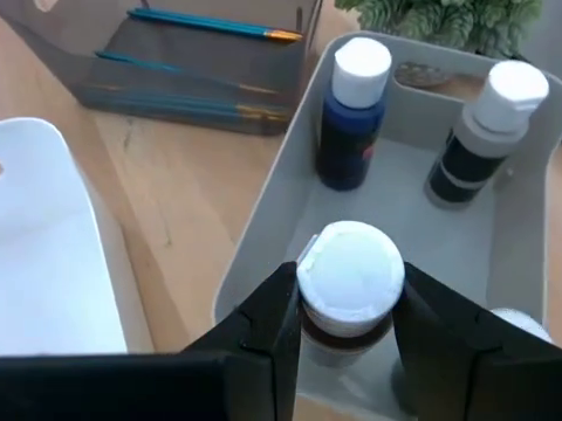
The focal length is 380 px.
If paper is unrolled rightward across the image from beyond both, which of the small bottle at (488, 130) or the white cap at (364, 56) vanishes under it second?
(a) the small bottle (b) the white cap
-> a
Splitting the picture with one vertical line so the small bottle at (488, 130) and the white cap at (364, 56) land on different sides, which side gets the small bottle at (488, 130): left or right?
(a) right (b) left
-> a
